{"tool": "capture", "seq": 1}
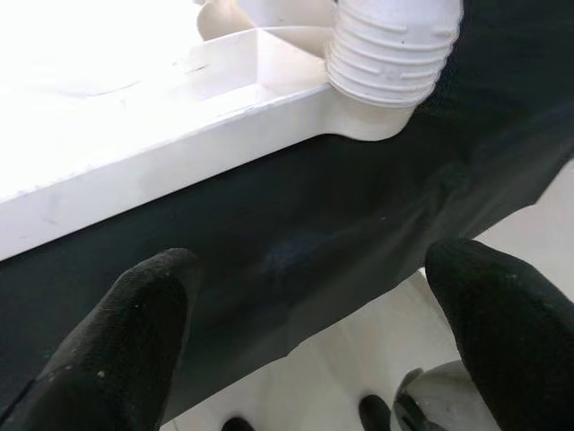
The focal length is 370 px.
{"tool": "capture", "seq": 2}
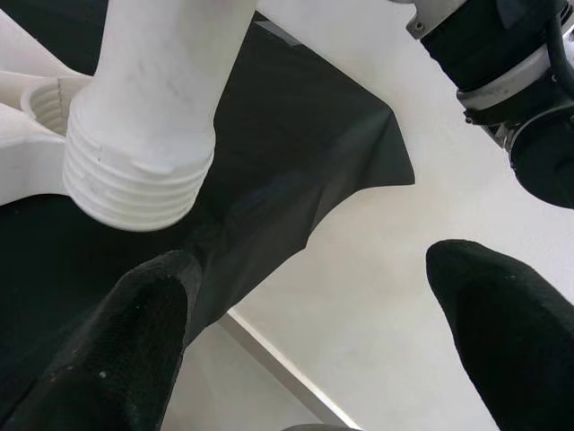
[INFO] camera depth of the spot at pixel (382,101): 0.557 meters
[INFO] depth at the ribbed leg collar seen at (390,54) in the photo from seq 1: 0.160 meters
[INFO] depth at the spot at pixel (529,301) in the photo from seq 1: 0.067 meters
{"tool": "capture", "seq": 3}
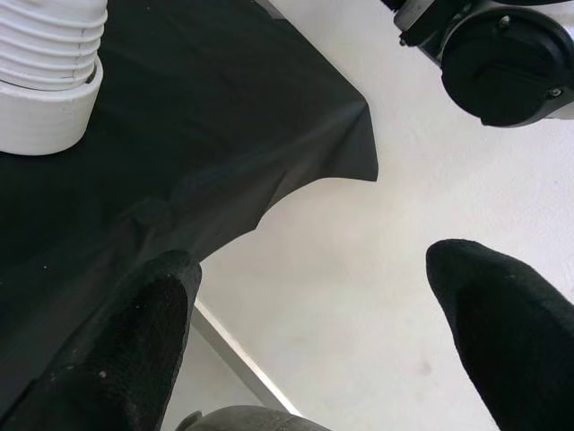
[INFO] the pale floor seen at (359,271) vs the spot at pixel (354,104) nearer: the spot at pixel (354,104)
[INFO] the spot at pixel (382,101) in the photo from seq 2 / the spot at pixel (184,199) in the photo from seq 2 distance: 0.443 meters
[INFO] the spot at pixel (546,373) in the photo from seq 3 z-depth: 0.062 meters
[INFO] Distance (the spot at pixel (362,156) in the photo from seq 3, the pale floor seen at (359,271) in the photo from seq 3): 0.224 meters
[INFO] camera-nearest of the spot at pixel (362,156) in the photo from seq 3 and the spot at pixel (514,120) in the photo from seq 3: the spot at pixel (514,120) in the photo from seq 3
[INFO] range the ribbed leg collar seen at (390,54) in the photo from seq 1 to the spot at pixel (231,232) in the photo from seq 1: 0.110 meters
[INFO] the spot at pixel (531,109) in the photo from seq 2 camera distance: 0.192 meters
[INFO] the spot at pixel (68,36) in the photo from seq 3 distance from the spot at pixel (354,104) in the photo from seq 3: 0.406 meters
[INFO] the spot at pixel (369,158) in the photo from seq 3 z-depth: 0.565 meters
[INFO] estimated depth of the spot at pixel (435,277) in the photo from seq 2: 0.097 meters
